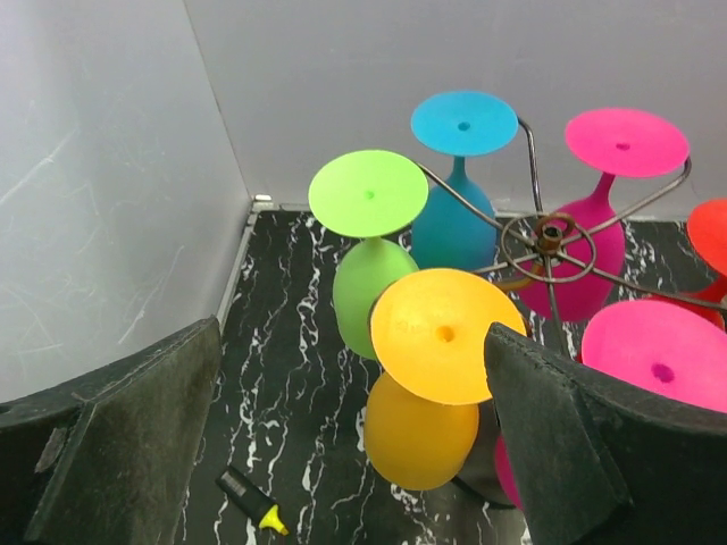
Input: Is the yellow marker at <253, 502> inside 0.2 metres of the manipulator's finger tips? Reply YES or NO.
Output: NO
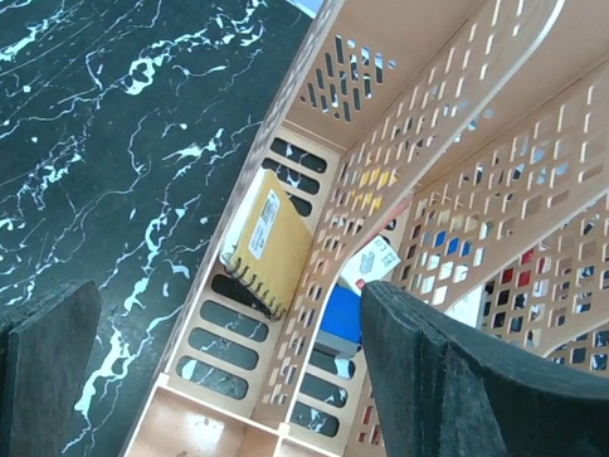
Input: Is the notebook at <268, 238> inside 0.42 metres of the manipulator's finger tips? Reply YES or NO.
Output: YES
